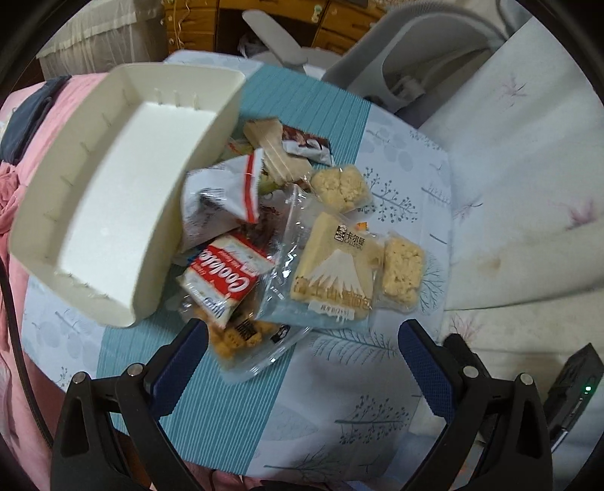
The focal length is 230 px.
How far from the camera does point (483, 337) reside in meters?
0.223

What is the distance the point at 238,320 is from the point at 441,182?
428 millimetres

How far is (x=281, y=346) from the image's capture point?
22.5 centimetres

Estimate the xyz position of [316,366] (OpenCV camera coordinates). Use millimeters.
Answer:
(19, 134, 261)

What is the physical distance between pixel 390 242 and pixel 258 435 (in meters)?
0.306

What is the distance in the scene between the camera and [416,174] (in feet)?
1.198

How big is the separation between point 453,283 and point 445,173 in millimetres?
232

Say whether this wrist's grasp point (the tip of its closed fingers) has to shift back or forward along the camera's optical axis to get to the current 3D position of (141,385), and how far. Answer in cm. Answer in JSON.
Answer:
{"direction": "back", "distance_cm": 7.1}

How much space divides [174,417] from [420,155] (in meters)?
0.581

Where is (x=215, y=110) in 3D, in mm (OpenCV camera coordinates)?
(-128, -219, 284)

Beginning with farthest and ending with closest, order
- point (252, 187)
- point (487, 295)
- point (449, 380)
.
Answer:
point (487, 295) > point (252, 187) > point (449, 380)

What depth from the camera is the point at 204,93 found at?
25.3 centimetres

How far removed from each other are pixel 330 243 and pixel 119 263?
255 mm

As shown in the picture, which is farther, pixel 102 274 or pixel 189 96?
pixel 189 96

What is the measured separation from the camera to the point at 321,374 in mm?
260

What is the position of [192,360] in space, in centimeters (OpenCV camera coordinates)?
(-4.9, 4.7, 9.0)

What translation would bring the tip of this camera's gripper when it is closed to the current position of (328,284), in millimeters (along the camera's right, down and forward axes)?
(28, -7, 103)

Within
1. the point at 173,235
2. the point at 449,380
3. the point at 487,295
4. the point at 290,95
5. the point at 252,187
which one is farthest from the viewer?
the point at 290,95

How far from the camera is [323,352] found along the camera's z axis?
26.7cm

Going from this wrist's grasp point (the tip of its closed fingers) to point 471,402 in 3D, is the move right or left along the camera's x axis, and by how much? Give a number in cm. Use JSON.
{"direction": "right", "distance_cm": 5.6}

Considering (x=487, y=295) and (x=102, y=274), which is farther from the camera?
(x=487, y=295)

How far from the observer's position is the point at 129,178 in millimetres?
243

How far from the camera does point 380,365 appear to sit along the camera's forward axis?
281 mm

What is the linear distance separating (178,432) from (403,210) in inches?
17.84

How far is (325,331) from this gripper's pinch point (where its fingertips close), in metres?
0.156

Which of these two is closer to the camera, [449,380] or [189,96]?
[449,380]

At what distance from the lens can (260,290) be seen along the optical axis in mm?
213
